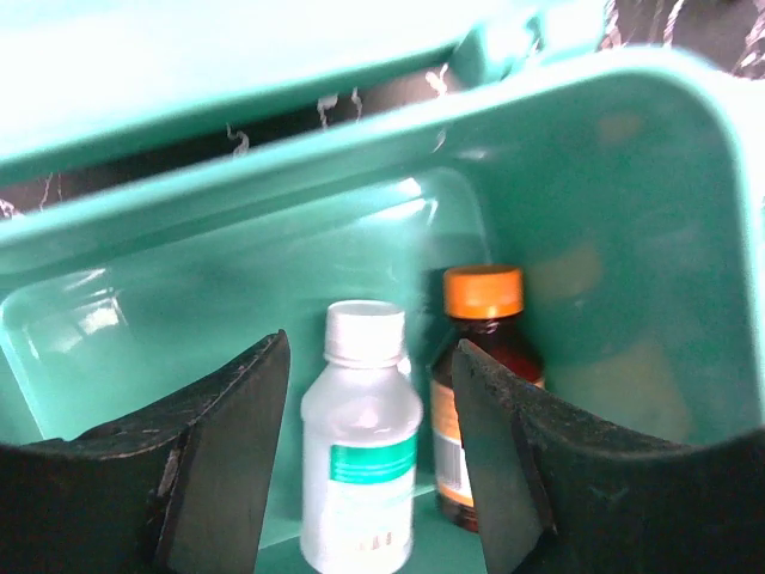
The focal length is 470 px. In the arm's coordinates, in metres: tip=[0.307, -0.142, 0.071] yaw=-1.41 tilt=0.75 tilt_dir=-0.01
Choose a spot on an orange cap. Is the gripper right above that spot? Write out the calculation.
Orange cap: pixel (479, 292)
Spot straight below the gripper: (362, 338)
Offset right in the picture ~ 0.045 m
Offset up in the picture ~ 0.015 m
Picture right, in the arm's axes = (cos(yaw), sin(yaw)) = (cos(-1.41), sin(-1.41)) = (0.160, -0.987)
Picture up, in the arm's axes = (-sin(yaw), cos(yaw)) = (0.987, 0.160)
Move = offset right * picture right + offset up * picture up = 0.045 * (0.160, -0.987) + 0.015 * (0.987, 0.160) = (0.022, -0.042) m
New position = tip + move = (0.307, -0.142) + (0.022, -0.042) = (0.329, -0.184) m
Length of the move = sqrt(0.022**2 + (-0.042)**2) = 0.047 m
Lined up (within 0.02 m)? 0.047 >= 0.02, so no
